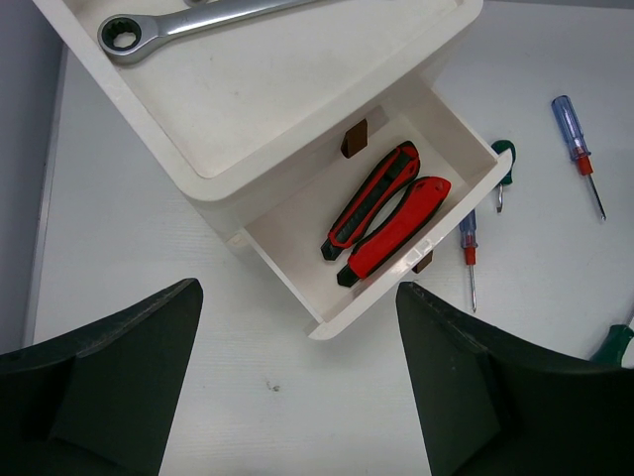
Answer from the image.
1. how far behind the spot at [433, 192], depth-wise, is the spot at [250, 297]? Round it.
The spot at [250, 297] is 7 cm farther back.
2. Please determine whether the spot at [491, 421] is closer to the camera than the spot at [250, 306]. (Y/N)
Y
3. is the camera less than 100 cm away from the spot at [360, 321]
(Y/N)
Y
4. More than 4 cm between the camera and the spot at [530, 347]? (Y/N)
Y
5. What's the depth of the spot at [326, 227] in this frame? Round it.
Its depth is about 42 cm.
